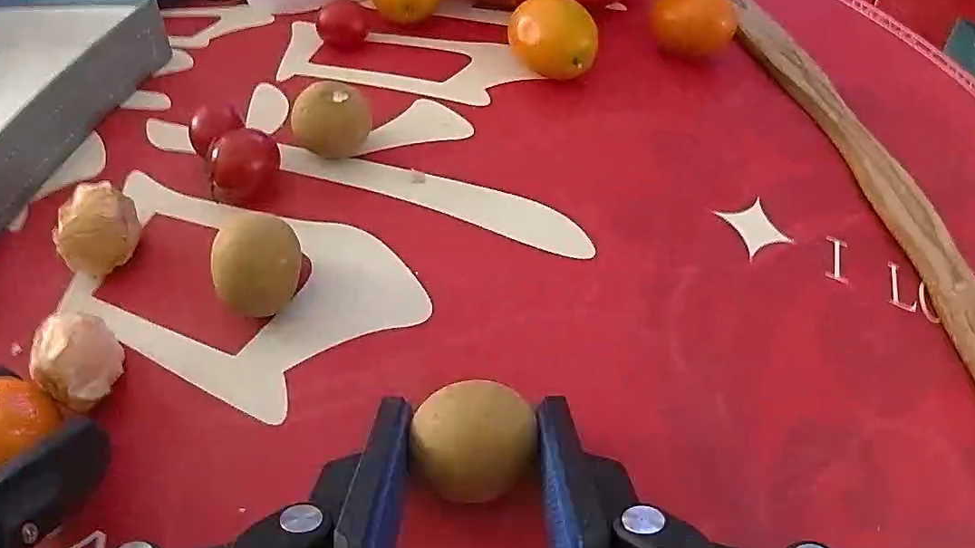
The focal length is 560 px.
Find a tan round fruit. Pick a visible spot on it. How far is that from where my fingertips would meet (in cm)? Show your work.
Where the fingertips would meet: at (478, 423), depth ≈ 12.9 cm
Tan round fruit: at (476, 433), depth ≈ 10.5 cm
Forward = object depth - fingertip depth = 10.5 - 12.9 = -2.4 cm
Right of the fingertips ≈ -0.1 cm
Down from the fingertips ≈ -0.5 cm
Distance = √(forward² + right² + down²) = √((-2.4)² + (-0.1)² + (-0.5)²) = 2.5 cm
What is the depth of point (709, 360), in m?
0.138
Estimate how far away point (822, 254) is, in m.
0.160
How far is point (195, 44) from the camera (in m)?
0.243
